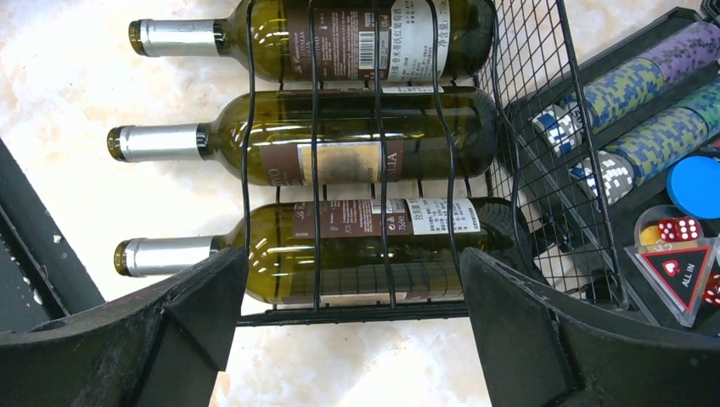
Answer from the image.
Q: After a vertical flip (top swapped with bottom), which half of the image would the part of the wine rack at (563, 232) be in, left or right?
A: right
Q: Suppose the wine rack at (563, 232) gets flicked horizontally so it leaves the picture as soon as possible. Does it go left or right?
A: right
